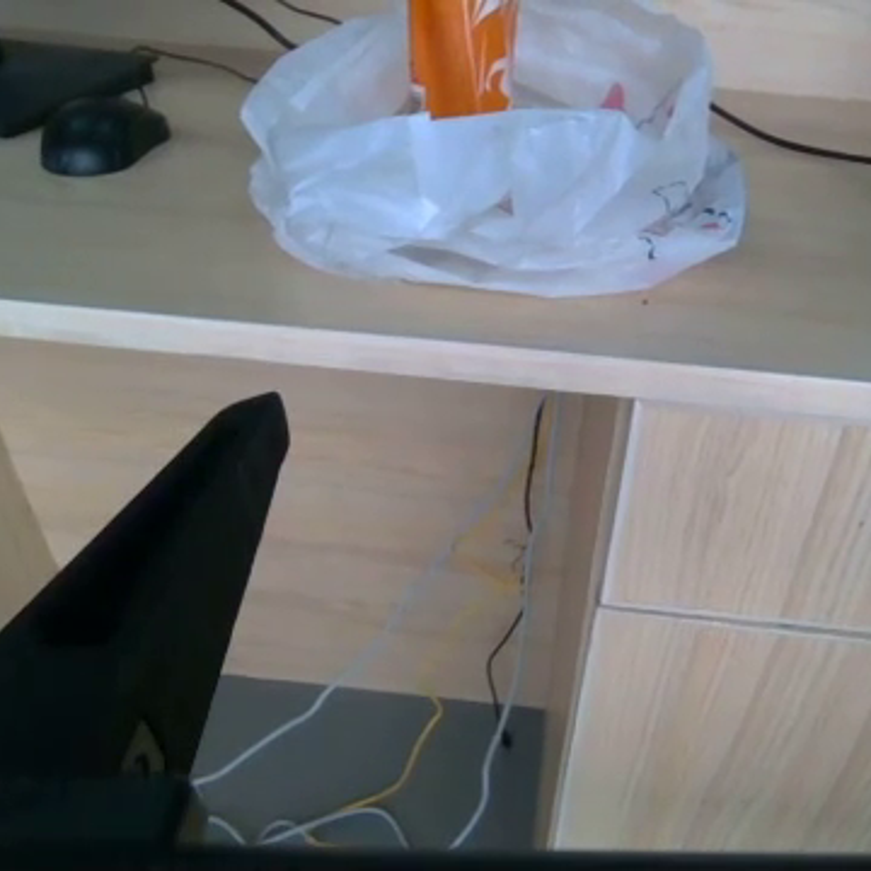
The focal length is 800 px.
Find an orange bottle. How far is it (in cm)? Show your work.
Position in the image: (465, 88)
Edge pixels: (412, 59), (511, 59)
Span in the image = 511 - 412 = 99 px
Actual span ≈ 5.5 cm
Distance from the camera = focal length × actual span / span in the image = 800 × 5.5 / 99 = 44.4 cm
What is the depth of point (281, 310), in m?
0.34
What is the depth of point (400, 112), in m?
0.48
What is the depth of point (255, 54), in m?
0.72
